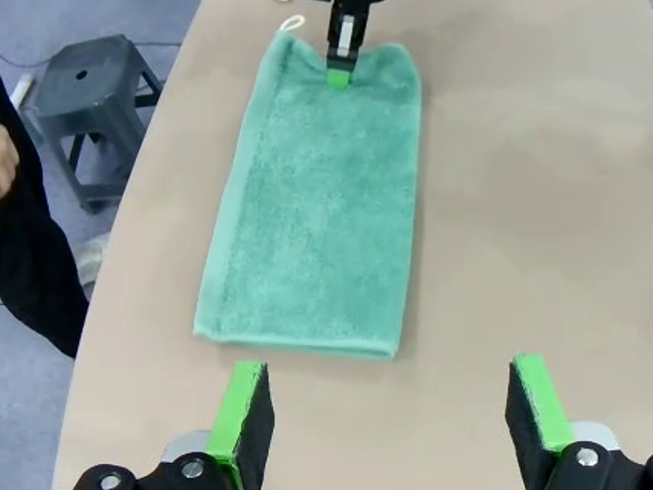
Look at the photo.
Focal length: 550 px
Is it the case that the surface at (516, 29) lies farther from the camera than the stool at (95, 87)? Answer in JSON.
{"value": false}
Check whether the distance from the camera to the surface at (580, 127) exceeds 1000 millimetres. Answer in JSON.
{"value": false}
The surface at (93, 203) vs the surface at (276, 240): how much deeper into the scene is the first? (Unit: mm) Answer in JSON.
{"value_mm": 1148}
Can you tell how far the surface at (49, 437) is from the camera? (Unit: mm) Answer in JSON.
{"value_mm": 1318}
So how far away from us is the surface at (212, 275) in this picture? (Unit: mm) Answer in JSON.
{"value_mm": 481}
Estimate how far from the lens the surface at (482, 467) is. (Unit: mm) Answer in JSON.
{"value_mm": 385}
